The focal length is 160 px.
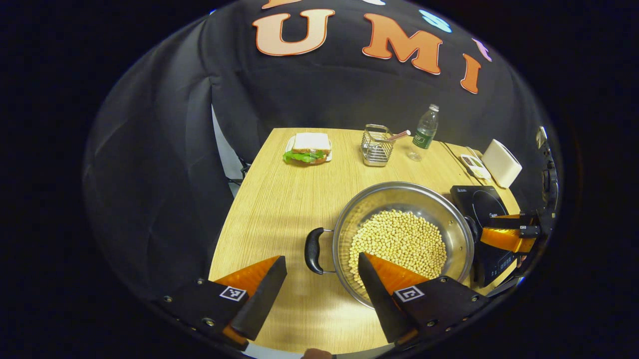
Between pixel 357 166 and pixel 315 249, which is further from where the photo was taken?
pixel 357 166

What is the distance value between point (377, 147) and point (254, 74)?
0.550 meters

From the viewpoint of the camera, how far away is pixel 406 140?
55.7 centimetres

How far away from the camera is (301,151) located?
0.411m

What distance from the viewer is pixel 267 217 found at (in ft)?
0.999

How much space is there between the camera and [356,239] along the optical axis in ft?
0.847

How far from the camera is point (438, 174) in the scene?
1.315ft

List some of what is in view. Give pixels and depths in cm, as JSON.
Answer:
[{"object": "pot", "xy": [452, 219], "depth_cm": 23.1}, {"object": "sandwich", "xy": [310, 147], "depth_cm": 41.3}]

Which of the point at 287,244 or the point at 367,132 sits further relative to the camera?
the point at 367,132

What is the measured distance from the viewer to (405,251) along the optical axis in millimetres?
236

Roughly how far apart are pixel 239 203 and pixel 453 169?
0.687 meters

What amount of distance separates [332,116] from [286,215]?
0.498 m

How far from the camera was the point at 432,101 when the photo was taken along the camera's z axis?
0.467m

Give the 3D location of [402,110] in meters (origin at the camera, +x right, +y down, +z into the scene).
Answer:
(0.352, -0.339, 0.541)

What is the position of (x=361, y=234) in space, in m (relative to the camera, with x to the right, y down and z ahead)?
(0.077, 0.110, 0.264)

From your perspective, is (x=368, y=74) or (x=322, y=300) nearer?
(x=322, y=300)

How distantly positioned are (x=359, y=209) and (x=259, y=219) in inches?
7.84

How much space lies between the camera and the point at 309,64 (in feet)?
1.353
